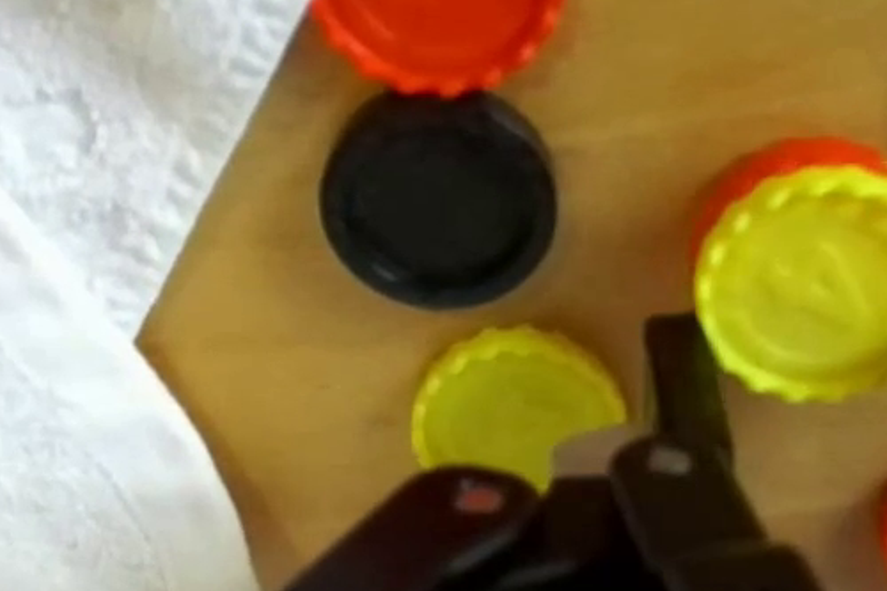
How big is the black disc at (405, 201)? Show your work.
Real size ~ 3.1 cm
Edge pixels: (320, 201), (556, 201)
Size in the image = 556 - 320 = 236 px
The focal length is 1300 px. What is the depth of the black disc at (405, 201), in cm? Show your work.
Distance from the camera = focal length * real size / size in the image = 1300 * 3.1 / 236 = 17.1 cm
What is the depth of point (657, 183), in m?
0.178
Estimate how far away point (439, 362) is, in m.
0.188
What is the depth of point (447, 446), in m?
0.195
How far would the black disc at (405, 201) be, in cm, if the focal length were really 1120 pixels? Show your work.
Distance from the camera = focal length * real size / size in the image = 1120 * 3.1 / 236 = 14.7 cm
